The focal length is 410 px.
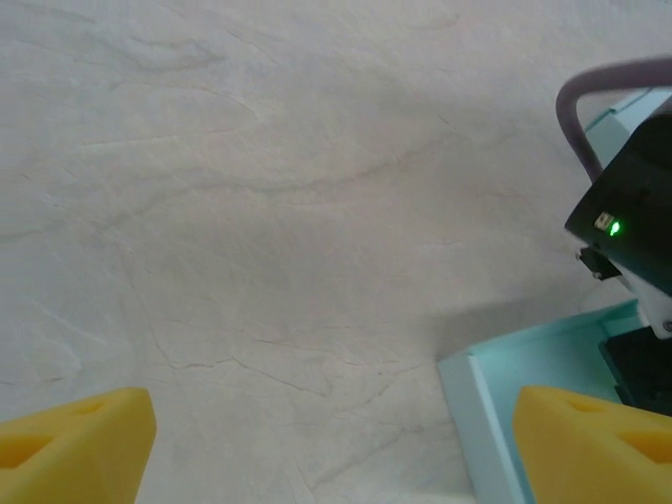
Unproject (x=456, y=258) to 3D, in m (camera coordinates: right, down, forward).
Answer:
(0.093, 0.004, 0.305)

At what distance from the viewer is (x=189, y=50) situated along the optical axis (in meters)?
0.320

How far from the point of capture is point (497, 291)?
303 millimetres

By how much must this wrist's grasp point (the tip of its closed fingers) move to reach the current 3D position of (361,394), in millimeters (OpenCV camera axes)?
(19, 52, 162)

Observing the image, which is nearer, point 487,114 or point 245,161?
point 245,161

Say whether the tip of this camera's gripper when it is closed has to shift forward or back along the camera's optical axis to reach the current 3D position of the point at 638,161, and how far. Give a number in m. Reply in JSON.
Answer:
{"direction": "forward", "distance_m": 0.051}

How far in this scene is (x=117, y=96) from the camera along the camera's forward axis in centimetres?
29.1

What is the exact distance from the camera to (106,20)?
31.3cm

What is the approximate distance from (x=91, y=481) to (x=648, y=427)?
97mm

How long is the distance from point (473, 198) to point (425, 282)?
8.7 cm

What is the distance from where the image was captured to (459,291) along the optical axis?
29.6 centimetres

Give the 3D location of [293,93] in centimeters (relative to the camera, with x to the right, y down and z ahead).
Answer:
(-2.9, -12.7, 32.7)

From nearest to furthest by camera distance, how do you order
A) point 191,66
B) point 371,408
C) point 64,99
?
point 371,408
point 64,99
point 191,66

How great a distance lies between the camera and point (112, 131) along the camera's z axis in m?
0.281

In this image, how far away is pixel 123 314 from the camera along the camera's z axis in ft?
0.791

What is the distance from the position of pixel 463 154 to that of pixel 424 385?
191 millimetres

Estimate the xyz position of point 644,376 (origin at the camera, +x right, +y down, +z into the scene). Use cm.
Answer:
(16.0, 6.3, 20.8)

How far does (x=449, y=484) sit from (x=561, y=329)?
0.128 meters

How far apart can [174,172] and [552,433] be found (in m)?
0.266

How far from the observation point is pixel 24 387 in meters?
0.217

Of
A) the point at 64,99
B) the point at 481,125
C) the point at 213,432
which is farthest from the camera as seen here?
the point at 481,125

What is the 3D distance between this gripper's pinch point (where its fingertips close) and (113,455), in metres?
0.045

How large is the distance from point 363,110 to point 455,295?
0.164 metres

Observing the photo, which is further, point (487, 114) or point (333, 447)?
point (487, 114)

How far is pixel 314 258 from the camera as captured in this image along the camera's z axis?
0.920ft

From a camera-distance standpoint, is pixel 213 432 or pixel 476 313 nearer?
pixel 213 432

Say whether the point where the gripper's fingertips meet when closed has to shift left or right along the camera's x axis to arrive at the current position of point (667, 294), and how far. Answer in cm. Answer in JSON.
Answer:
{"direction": "right", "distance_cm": 12.8}
